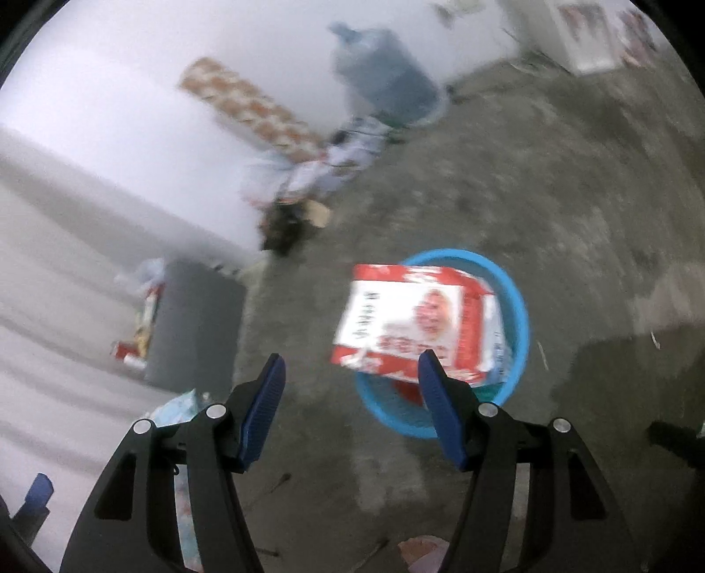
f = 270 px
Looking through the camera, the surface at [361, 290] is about 41.2 cm away.
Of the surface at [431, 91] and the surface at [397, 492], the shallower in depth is the surface at [397, 492].
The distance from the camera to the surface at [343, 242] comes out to 87.6 cm.
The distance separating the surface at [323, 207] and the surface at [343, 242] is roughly 21.3 cm.
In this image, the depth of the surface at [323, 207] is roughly 99.5 cm.
